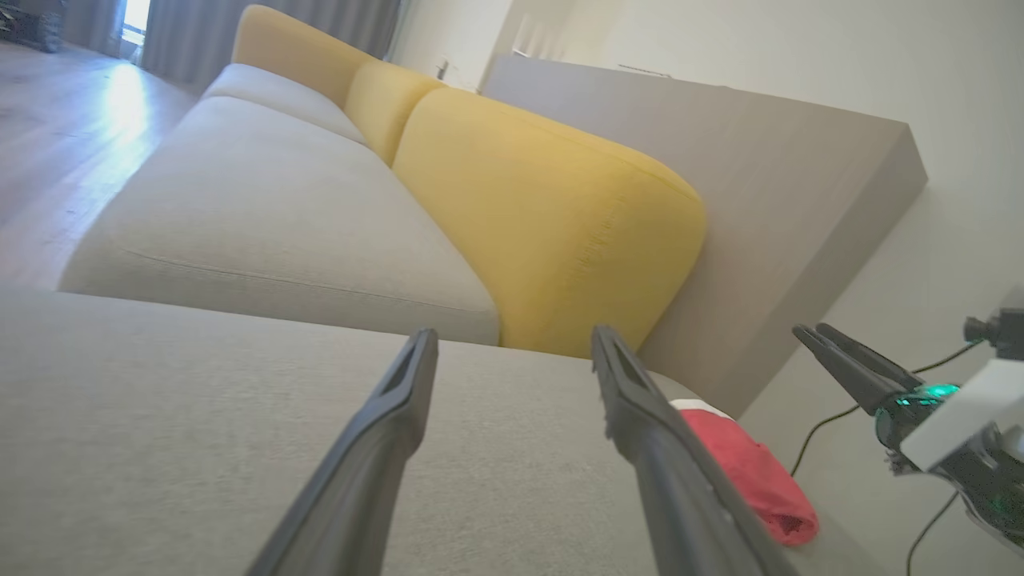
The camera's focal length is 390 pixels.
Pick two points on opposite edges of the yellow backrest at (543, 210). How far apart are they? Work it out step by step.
Physical size: about 42.1 cm
Edges: (500, 331), (573, 129)
Size in pixels = sqrt((573 - 500)^2 + (331 - 129)^2) = 215 px
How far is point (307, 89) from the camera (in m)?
2.014
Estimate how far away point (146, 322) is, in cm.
27.2
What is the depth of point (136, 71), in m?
2.313
